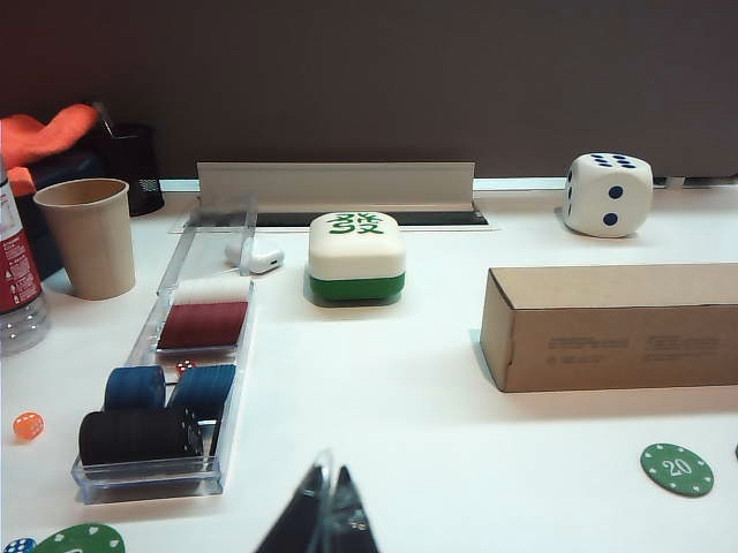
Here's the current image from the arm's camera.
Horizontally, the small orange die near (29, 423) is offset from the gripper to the left.
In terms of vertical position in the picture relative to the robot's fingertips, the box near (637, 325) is further up.
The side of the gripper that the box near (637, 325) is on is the right.
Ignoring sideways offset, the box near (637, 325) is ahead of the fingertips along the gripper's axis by 228 mm.
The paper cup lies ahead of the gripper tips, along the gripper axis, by 343 mm.
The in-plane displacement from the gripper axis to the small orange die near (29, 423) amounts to 207 mm to the left and 155 mm down.
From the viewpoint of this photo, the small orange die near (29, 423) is 322 mm away.
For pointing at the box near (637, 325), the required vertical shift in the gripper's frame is down.
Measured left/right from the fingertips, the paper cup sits 238 mm to the left.
